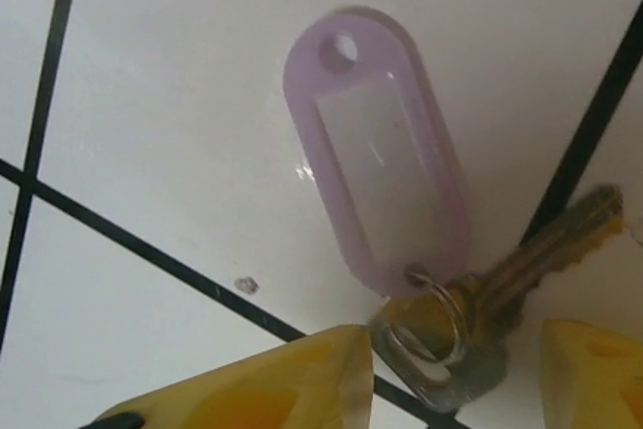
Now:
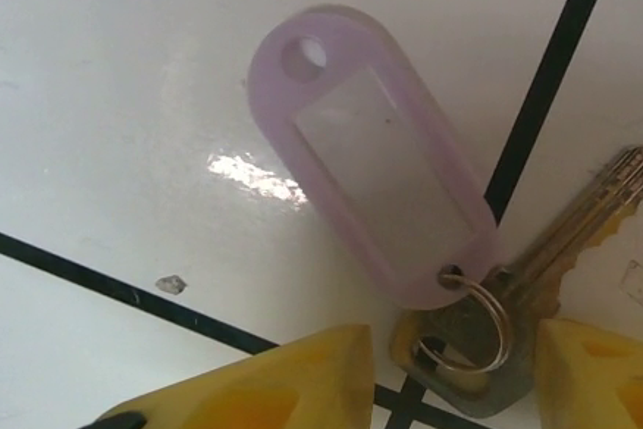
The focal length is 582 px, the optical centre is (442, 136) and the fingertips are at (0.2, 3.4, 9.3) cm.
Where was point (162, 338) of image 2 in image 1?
[236, 331]
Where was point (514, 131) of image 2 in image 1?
[555, 180]
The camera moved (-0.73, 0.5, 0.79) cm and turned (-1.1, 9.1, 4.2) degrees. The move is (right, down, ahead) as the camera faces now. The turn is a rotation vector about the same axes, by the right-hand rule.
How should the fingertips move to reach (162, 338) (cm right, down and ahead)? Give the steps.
Match in image 1: (236, 331)
Lens distortion: small, but the shift is too small to rely on once the turn is undone
Depth: about 10.1 cm
Right of the camera = (x - centre x) * depth / focal length = (162 - 442) * 10.1 / 582 = -4.9 cm
Down from the camera = (y - centre y) * depth / focal length = (338 - 136) * 10.1 / 582 = 3.5 cm
Offset = (right, down, depth) - fingertips = (-4.9, 3.5, 10.1) - (0.2, 3.4, 9.3) = (-5.1, 0.1, 0.8) cm
Would the fingertips close on that exact spot? no
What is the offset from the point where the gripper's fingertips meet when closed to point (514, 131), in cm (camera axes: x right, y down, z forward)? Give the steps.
Match in image 1: (555, 180)
Lens distortion: small
Corrected for the turn = (555, 180) rotated by (1.1, -9.1, -4.2) degrees = (464, 163)
Disparity in x = 464 - 514 = -50 px
Pixels from centre = 464 - 442 = 22 px
Depth = (focal length * move right - pixels from centre * move ahead) / disparity = (582 * (-0.73) - 22 * 0.79) / (-50) = (-424.86 - 17.38) / (-50) = -442.24 / (-50) = 8.8 cm
Right of the camera = (x - centre x) * depth / focal length = (514 - 442) * 8.8 / 582 = 1.1 cm
Down from the camera = (y - centre y) * depth / focal length = (131 - 136) * 8.8 / 582 = -0.1 cm
Offset = (right, down, depth) - fingertips = (1.1, -0.1, 8.8) - (0.2, 3.4, 9.3) = (0.9, -3.5, -0.5) cm
Would the fingertips close on that exact spot? no
